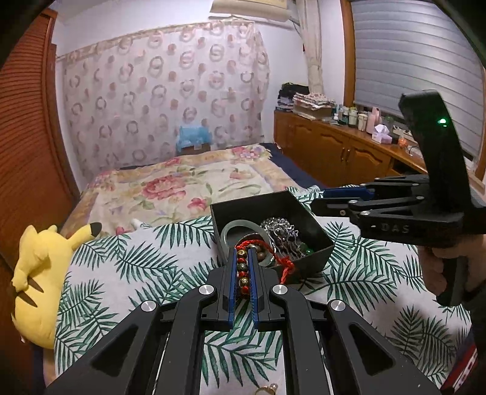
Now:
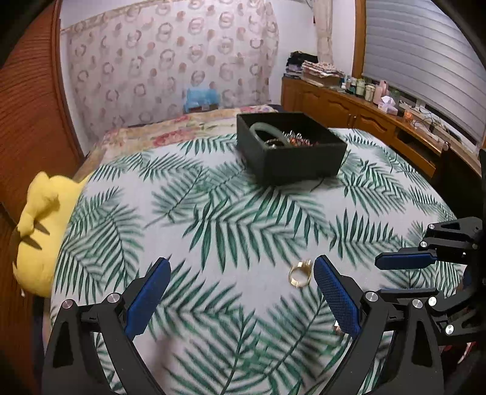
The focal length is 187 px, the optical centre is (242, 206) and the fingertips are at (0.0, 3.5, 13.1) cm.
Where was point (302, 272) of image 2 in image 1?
[267, 392]
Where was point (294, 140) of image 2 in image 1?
[277, 229]
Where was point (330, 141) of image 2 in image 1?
[315, 238]
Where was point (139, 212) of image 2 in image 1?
[118, 318]
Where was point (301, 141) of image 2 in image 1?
[285, 229]
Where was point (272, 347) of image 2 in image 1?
out of view
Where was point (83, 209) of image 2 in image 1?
[69, 299]
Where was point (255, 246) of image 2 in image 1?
[225, 368]
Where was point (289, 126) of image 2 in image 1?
[272, 209]
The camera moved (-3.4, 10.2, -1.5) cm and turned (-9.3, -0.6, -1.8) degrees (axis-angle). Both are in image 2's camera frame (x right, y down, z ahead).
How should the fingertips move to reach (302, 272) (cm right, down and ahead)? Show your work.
In image 1: (267, 392)
Lens distortion: too large to triangulate
Depth by eye ≈ 15.8 cm
Right of the camera ≈ 5.4 cm
Down from the camera ≈ 6.0 cm
From the fingertips = (right, down, depth) − fingertips = (5.4, 6.0, 15.8) − (0.0, 3.5, 13.1) = (5.4, 2.5, 2.7) cm
Between the fingers? no
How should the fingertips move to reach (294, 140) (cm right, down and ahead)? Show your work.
In image 1: (277, 229)
Lens distortion: too large to triangulate
Depth by eye ≈ 26.0 cm
Right of the camera ≈ 7.7 cm
Down from the camera ≈ -9.9 cm
From the fingertips = (right, down, depth) − fingertips = (7.7, -9.9, 26.0) − (0.0, 3.5, 13.1) = (7.7, -13.4, 12.9) cm
Between the fingers? no
